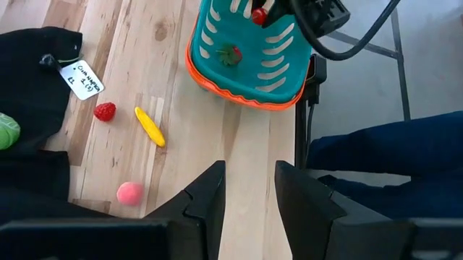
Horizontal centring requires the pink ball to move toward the right.
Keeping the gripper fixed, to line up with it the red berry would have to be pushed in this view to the right.
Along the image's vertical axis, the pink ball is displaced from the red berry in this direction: down.
